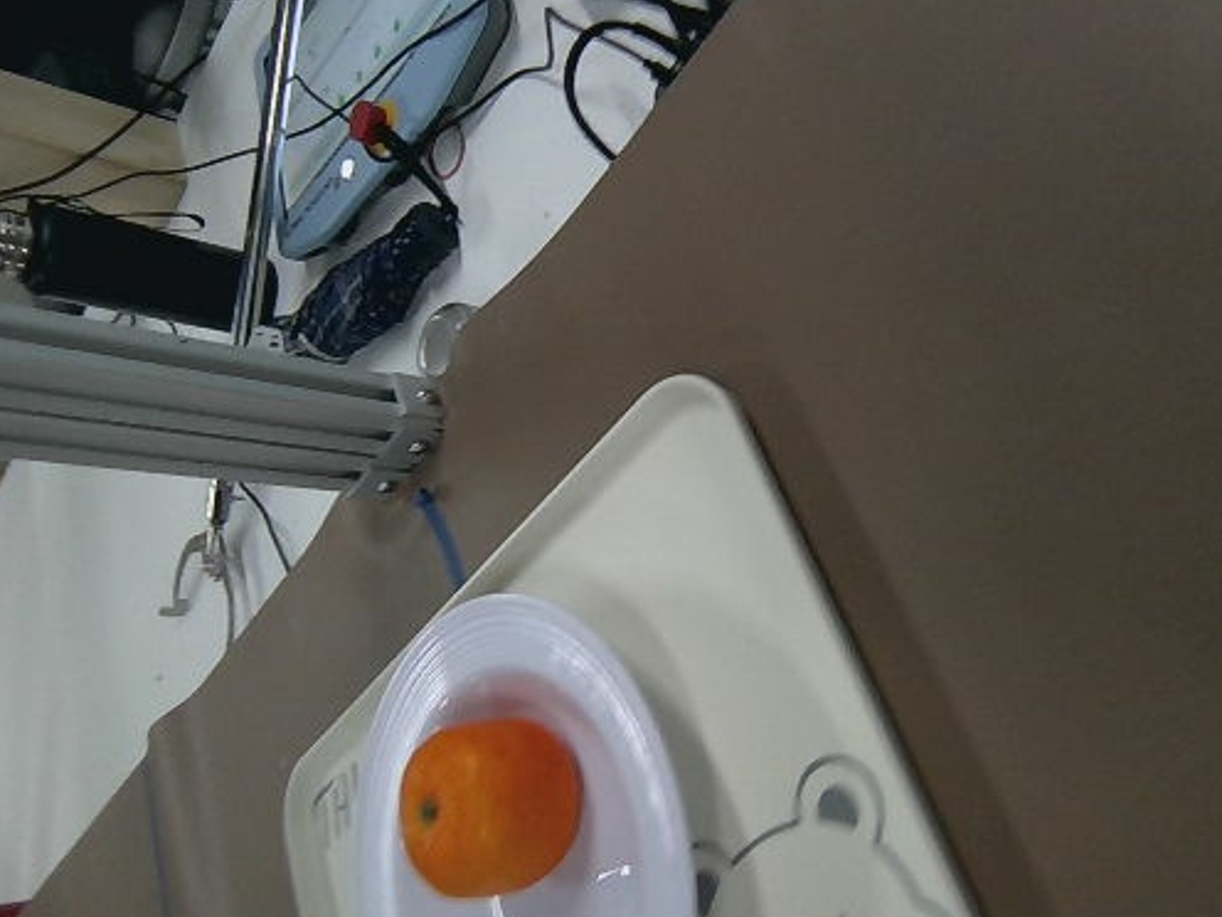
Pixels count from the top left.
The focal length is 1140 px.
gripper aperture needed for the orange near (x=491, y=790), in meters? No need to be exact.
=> 0.07 meters
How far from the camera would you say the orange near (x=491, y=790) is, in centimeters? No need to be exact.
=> 43 centimeters
